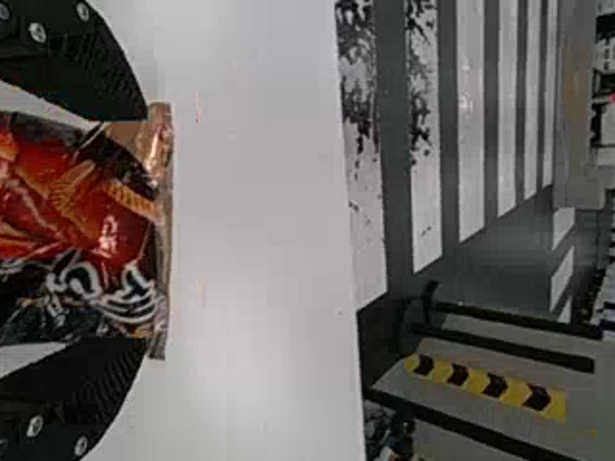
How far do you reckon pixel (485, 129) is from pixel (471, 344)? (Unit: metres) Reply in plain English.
I'd say 1.83 meters.
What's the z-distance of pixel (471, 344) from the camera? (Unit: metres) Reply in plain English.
Somewhere near 2.16 meters.
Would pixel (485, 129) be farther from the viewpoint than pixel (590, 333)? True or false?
True.
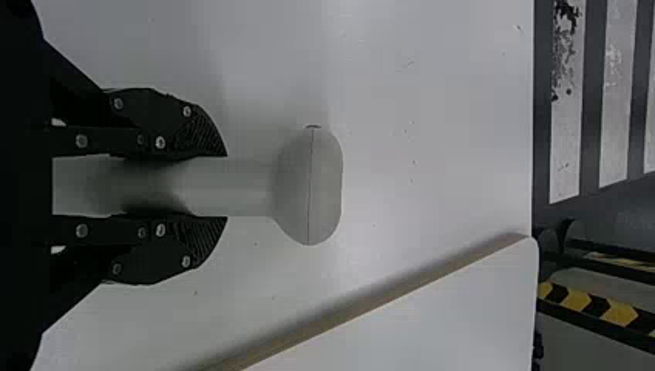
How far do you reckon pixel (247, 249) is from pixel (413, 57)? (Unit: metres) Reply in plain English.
I'd say 0.22 meters.
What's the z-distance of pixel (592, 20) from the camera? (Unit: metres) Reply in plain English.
Somewhere near 2.15 meters.
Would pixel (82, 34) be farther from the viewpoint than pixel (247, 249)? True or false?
False.
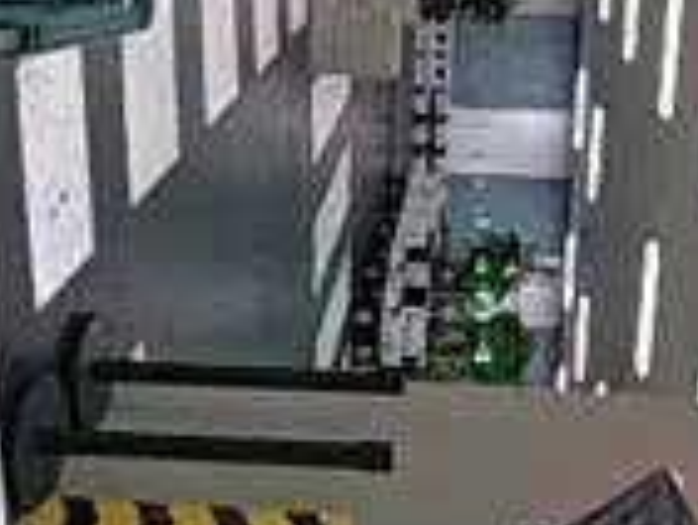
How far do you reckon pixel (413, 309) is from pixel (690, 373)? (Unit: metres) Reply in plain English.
I'd say 3.06 meters.
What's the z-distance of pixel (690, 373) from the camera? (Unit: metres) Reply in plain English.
Somewhere near 7.48 meters.
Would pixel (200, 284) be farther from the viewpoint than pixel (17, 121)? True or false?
True.
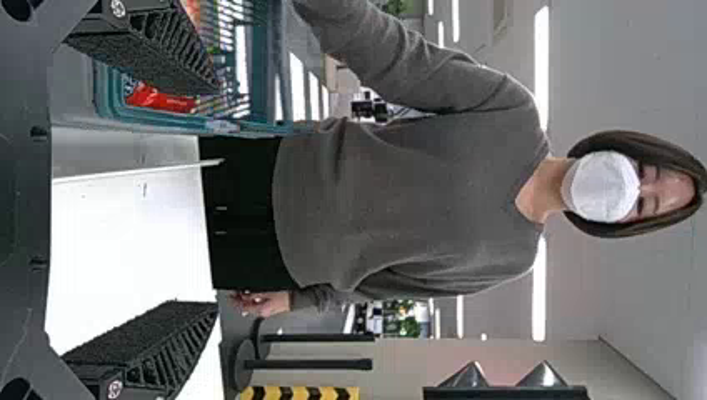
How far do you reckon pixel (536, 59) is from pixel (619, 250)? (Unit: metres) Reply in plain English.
I'd say 2.28 meters.
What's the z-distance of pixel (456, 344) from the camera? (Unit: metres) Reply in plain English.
Somewhere near 2.93 meters.
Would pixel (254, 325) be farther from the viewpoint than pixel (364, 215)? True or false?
True.
